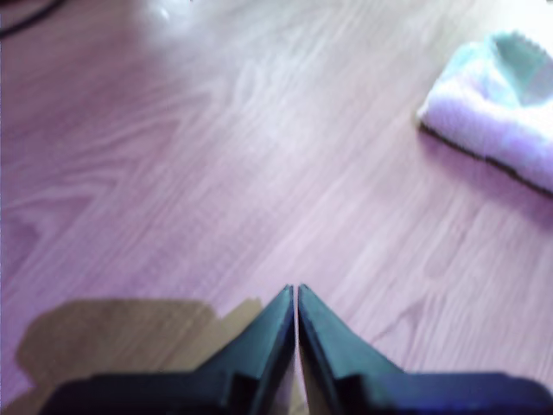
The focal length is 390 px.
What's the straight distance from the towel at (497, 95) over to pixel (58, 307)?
Approx. 31.0 cm
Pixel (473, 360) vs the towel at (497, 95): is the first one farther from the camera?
No
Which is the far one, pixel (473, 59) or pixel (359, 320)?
Pixel (473, 59)
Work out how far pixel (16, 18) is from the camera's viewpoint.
Approx. 27.9 cm
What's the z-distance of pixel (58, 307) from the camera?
Approx. 18.1 cm
